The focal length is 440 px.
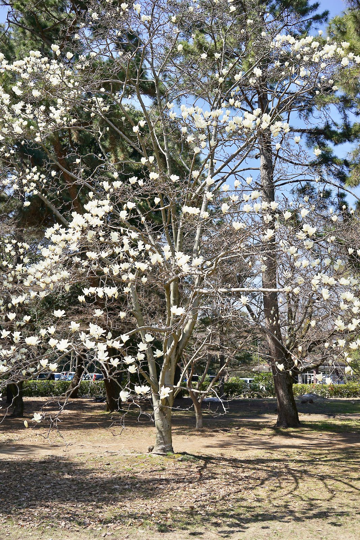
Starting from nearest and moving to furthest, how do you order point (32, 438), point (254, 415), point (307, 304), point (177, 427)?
point (307, 304)
point (32, 438)
point (177, 427)
point (254, 415)

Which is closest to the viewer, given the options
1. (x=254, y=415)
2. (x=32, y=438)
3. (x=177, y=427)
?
(x=32, y=438)

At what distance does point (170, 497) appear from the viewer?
457 centimetres

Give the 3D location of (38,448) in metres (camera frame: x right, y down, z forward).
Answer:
(-2.34, 2.96, 7.36)

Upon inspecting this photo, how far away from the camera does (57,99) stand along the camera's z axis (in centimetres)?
639

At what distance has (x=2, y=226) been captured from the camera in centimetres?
813

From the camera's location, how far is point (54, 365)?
126 inches

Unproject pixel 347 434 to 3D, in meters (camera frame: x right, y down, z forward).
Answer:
(3.46, 3.41, 9.20)

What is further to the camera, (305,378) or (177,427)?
(305,378)

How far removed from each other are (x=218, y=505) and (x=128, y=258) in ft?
9.39

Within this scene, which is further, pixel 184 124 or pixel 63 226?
pixel 63 226

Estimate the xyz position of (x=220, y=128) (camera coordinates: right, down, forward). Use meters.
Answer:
(0.57, -1.97, 6.20)

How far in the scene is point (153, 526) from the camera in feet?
12.6

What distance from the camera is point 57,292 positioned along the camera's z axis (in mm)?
8117

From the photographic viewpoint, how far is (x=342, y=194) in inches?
352

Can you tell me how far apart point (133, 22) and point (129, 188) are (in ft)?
8.75

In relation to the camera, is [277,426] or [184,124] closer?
[184,124]

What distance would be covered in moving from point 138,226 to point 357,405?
12354 mm

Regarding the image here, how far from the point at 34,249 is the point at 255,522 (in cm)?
924

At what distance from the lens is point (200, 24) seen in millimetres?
7723

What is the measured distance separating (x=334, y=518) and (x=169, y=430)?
8.70 ft

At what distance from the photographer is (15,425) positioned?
9.83m

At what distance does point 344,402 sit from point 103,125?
14349 millimetres
